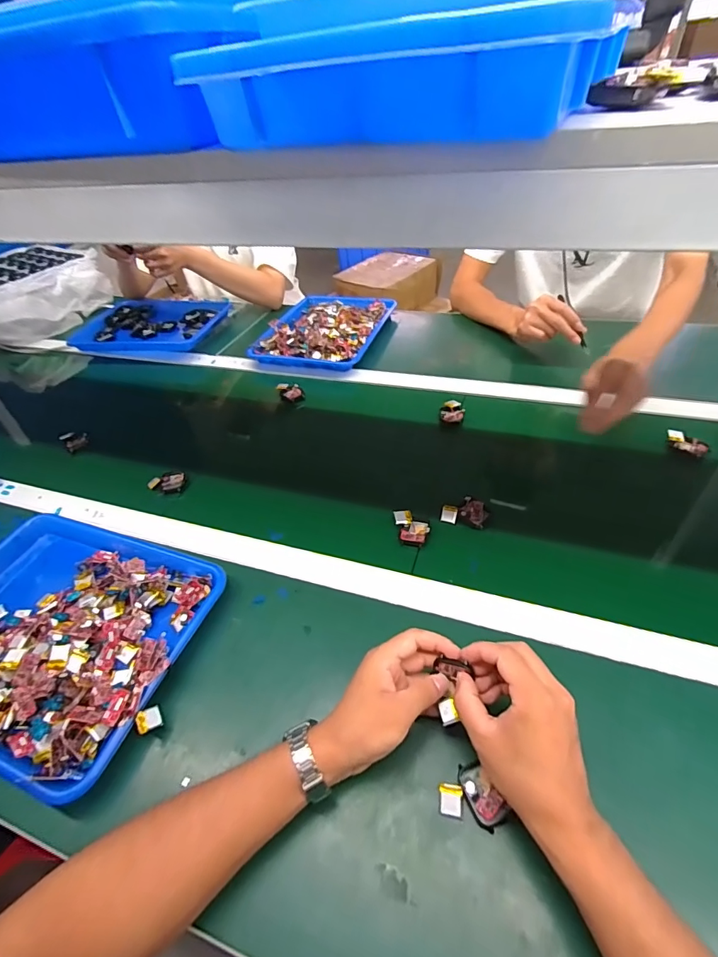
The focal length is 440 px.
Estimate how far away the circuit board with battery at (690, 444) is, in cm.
63.8
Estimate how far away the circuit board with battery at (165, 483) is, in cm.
68.5
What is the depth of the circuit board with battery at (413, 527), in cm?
57.1
